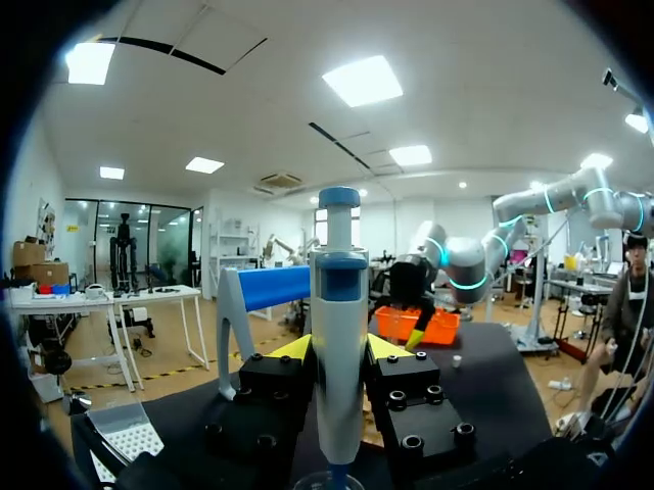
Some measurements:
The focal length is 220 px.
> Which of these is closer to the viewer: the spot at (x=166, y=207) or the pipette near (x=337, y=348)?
pipette near (x=337, y=348)
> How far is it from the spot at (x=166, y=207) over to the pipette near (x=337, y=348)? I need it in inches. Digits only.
242.2
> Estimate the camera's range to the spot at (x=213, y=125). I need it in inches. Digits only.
77.4
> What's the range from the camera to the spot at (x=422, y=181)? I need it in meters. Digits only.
4.090
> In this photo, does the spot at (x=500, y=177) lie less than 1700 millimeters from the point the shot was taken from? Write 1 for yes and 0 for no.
0
